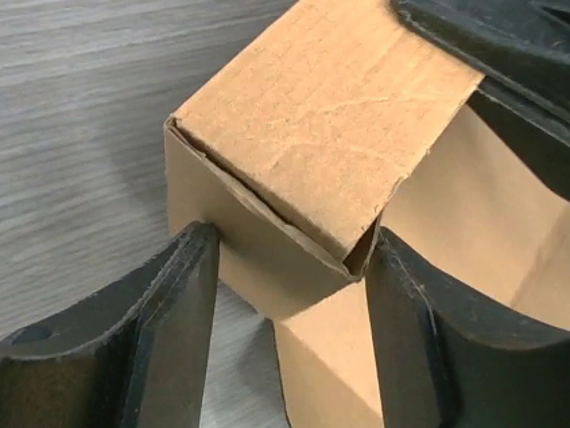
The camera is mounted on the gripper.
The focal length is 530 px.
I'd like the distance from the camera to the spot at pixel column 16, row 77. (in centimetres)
It's roughly 18.4 centimetres from the lens.
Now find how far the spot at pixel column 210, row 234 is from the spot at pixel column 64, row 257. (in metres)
I'd say 0.071 metres.
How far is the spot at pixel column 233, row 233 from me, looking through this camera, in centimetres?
Its depth is about 14.0 centimetres.
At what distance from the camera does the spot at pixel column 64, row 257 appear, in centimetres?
Somewhere near 18.4 centimetres.
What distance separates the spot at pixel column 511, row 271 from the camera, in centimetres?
Around 25.3 centimetres.
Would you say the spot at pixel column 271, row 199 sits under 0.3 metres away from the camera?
Yes
